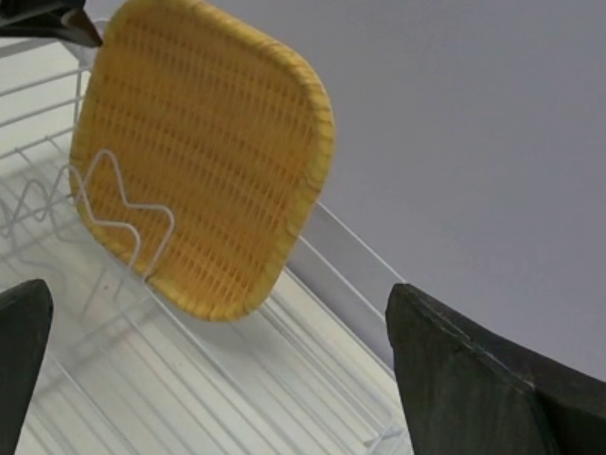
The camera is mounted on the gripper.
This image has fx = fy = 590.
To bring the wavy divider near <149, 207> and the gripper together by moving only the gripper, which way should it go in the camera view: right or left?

left

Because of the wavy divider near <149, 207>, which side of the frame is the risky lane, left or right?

left

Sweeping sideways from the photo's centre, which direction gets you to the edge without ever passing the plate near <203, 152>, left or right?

right

